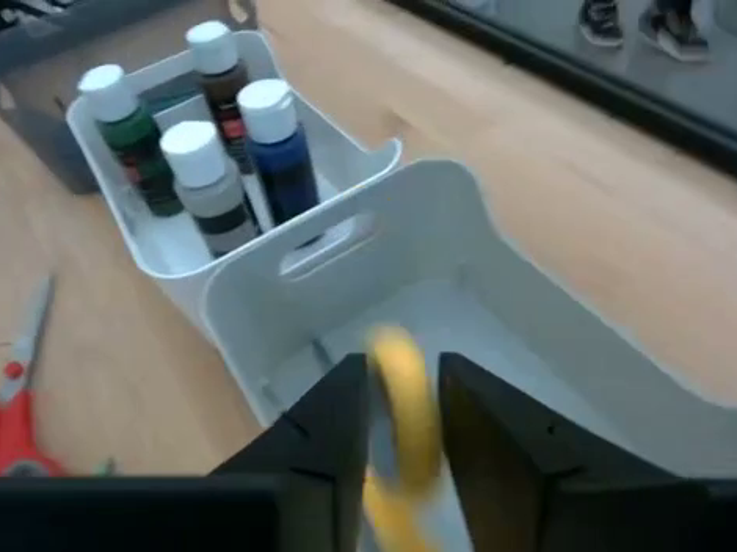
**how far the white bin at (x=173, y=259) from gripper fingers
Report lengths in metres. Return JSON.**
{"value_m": 0.260}

